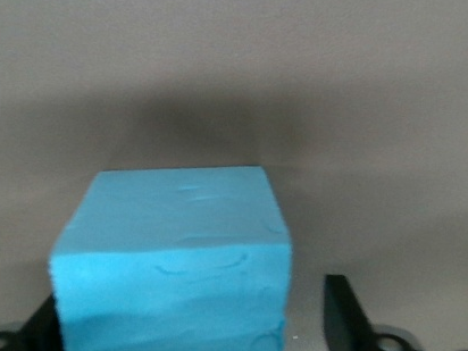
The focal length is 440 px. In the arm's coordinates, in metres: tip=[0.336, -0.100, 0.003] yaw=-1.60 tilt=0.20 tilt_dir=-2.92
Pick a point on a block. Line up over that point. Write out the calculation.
Block: at (172, 287)
Where the gripper would land: (208, 272)
Offset right in the picture ≈ -0.007 m
Offset up in the picture ≈ 0.037 m (measured in the arm's xy plane; from this camera angle, the point appears below the landing spot)
Picture right, in the arm's axes = (cos(yaw), sin(yaw)) = (cos(-1.60), sin(-1.60)) = (-0.029, -1.000)
Picture up, in the arm's axes = (-sin(yaw), cos(yaw)) = (1.000, -0.029)
Move = offset right · picture right + offset up · picture up = -0.007 · (-0.029, -1.000) + 0.037 · (1.000, -0.029) = (0.037, 0.006) m
Target = tip + move = (0.336, -0.100) + (0.037, 0.006) = (0.373, -0.094) m
Length of the move = √(0.037² + 0.006²) = 0.037 m
Lined up to begin with (within 0.02 m)? 0.037 ≥ 0.02, so no
